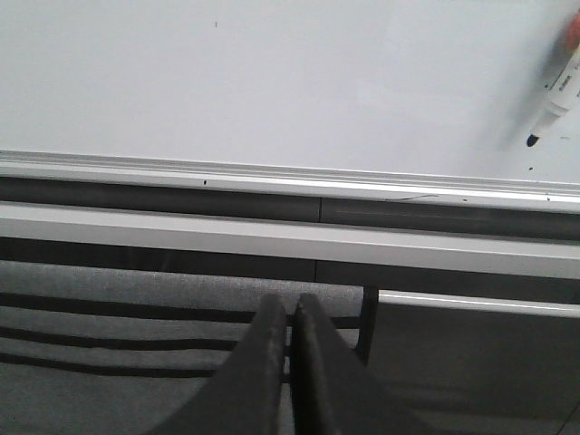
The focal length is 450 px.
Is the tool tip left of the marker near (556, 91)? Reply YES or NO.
YES
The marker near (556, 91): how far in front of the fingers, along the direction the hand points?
roughly 14.1 centimetres
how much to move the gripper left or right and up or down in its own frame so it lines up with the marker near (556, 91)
14.2 centimetres right, 4.2 centimetres up
